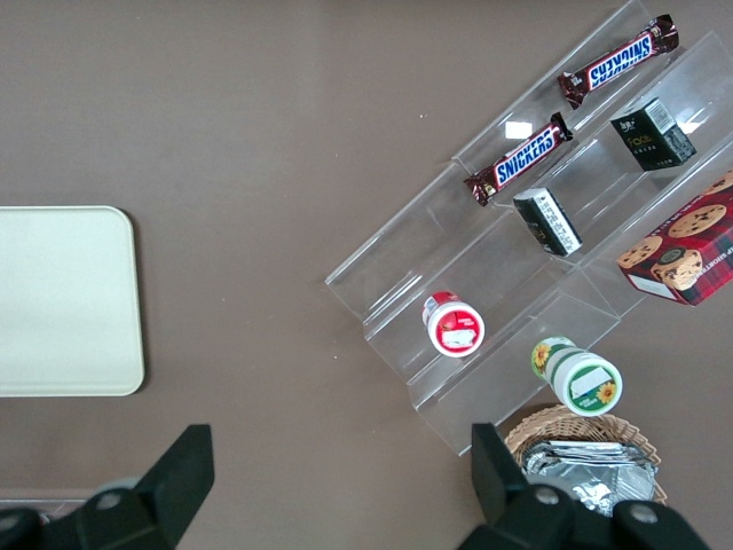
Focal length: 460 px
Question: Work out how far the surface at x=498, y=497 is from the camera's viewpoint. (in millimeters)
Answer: about 110mm

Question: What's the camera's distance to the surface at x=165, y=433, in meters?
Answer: about 0.656m

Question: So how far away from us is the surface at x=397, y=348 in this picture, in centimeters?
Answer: about 60.8cm

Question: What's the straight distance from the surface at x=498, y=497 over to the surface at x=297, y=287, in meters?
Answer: about 0.525m

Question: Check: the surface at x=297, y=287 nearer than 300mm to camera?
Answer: no

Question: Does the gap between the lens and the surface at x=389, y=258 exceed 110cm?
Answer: no

